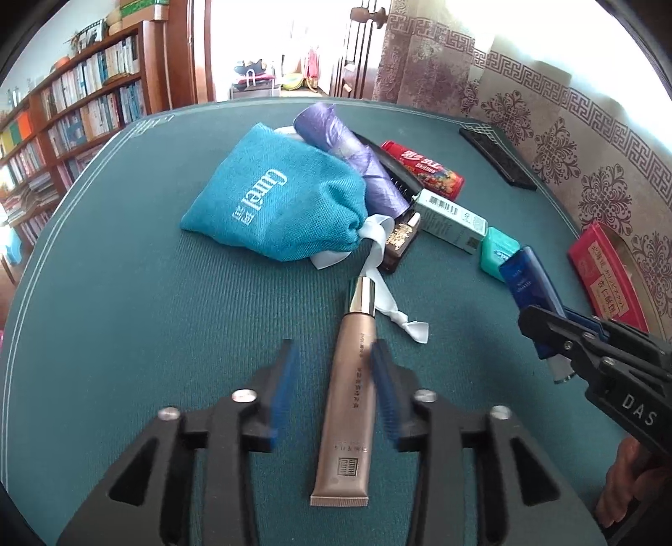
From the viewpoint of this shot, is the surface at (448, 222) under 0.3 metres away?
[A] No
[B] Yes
B
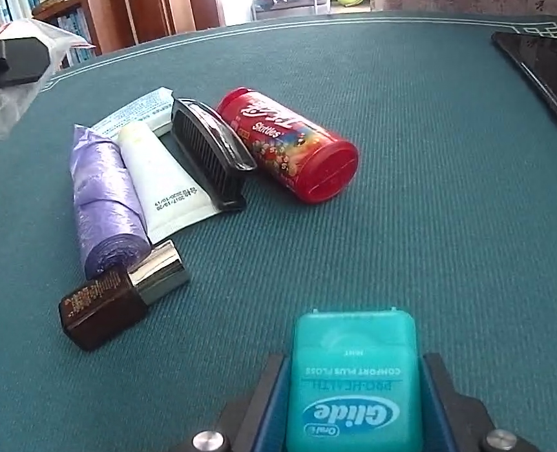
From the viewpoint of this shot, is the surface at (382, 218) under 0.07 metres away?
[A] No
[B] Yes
A
